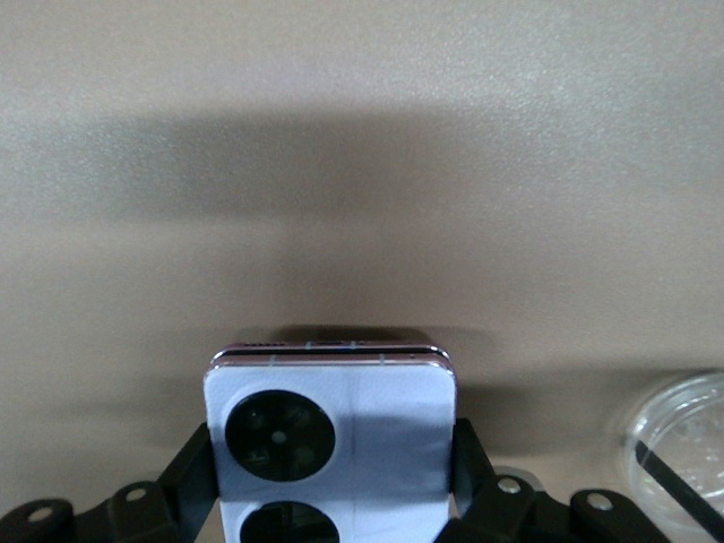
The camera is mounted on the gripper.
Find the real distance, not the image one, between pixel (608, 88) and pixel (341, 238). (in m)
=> about 0.084 m
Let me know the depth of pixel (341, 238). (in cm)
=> about 13.4 cm
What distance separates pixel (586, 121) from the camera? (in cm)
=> about 11.8 cm
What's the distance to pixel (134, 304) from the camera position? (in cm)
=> about 14.7 cm
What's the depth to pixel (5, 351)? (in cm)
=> about 15.7 cm
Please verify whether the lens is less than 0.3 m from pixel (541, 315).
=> yes
